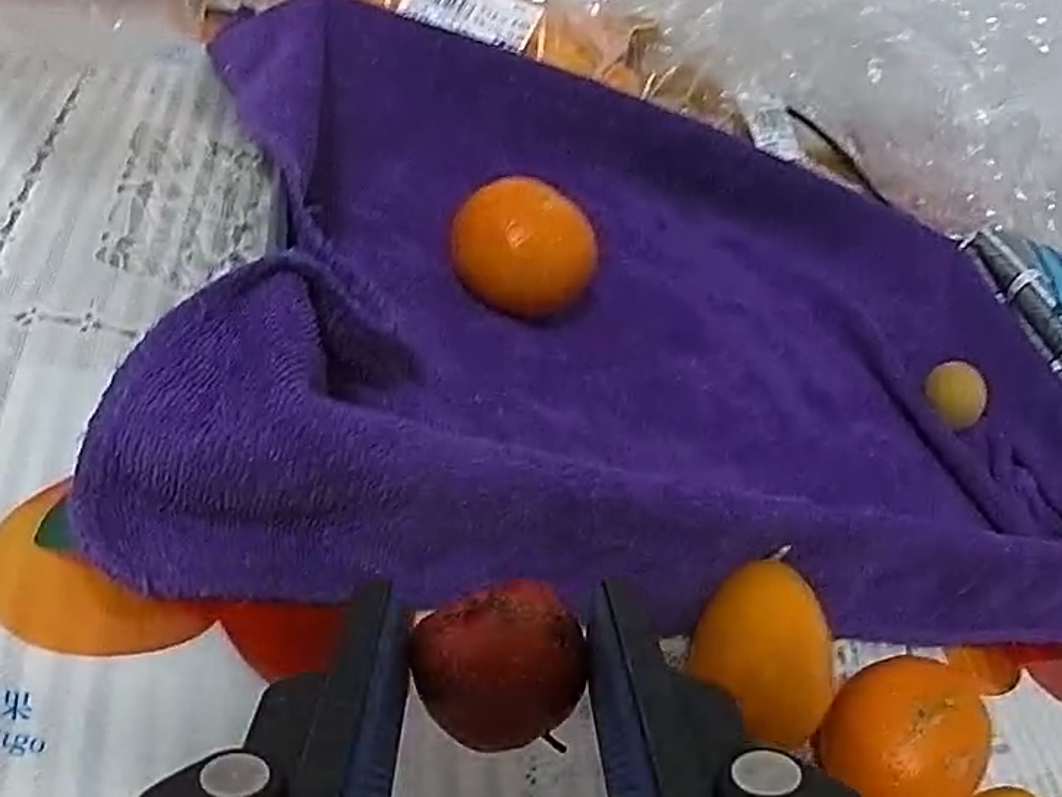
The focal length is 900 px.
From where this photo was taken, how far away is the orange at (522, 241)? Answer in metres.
0.237 metres.
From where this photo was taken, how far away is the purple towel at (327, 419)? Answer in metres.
0.148 metres.
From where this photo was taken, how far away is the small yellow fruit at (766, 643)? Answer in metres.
0.169 metres.
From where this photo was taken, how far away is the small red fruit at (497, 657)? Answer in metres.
0.106 metres.
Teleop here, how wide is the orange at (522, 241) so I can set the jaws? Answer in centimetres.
It measures about 4.0 centimetres.
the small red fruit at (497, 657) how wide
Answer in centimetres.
2.2 centimetres or so.
